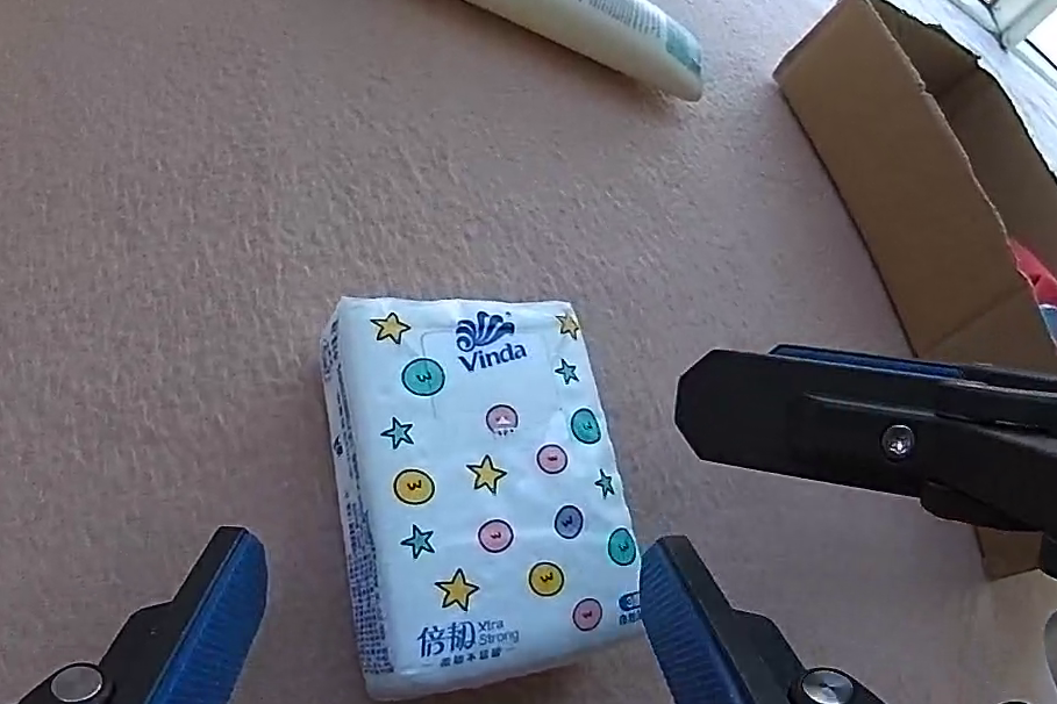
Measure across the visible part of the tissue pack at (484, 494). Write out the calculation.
True span ≈ 7.2 cm
Edge pixels: (457, 298), (510, 677)
Span in pixels = √((510 − 457)² + (677 − 298)²) = 383 px
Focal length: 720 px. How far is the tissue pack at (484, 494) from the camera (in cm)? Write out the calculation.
Distance from the camera = focal length × true span / span in pixels = 720 × 7.2 / 383 = 13.5 cm
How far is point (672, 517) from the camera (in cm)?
17.3
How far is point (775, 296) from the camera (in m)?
0.228
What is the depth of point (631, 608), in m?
0.128
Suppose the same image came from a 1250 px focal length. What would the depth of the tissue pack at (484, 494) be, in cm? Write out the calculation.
Distance from the camera = focal length × true span / span in pixels = 1250 × 7.2 / 383 = 23.5 cm
